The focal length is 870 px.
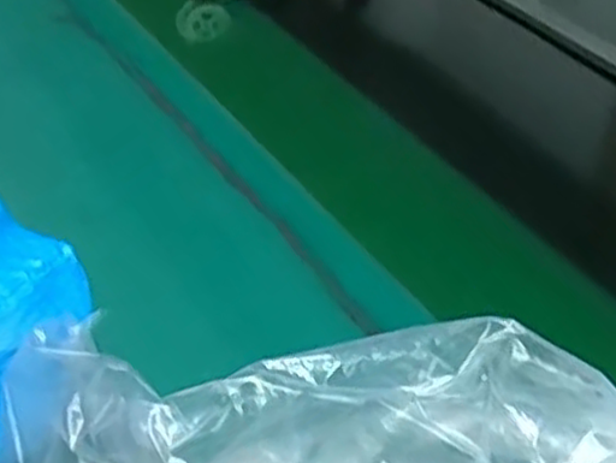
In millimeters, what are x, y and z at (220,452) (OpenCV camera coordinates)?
(-33, 85, 335)

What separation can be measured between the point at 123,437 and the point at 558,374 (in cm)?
17.5

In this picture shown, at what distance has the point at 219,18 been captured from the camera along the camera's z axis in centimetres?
91.2

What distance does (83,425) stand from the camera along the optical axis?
347 mm

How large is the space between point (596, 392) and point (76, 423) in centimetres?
21.2

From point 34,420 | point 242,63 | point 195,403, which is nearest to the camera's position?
point 195,403

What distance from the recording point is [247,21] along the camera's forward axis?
3.068ft

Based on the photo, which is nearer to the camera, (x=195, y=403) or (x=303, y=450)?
(x=195, y=403)

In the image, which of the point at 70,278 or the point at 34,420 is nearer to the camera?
the point at 34,420

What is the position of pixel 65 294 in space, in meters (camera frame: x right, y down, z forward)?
(-0.117, 0.030, 0.422)

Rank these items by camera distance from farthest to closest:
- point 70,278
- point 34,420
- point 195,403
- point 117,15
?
point 117,15 > point 70,278 > point 34,420 > point 195,403

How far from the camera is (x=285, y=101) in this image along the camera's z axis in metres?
1.003

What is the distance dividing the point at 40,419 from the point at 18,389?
1.9 cm

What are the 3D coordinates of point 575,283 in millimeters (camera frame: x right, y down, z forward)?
(376, 73, 1222)

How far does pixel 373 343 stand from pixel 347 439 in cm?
5.2

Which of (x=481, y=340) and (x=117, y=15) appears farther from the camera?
(x=117, y=15)

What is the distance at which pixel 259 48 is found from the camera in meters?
0.961

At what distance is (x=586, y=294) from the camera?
1.225m

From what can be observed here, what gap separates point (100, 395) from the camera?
35.0cm

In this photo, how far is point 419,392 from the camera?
0.346 meters

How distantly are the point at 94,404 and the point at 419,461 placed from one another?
150 mm

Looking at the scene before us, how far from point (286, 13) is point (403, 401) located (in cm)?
69.7

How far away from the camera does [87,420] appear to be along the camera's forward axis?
0.347 meters
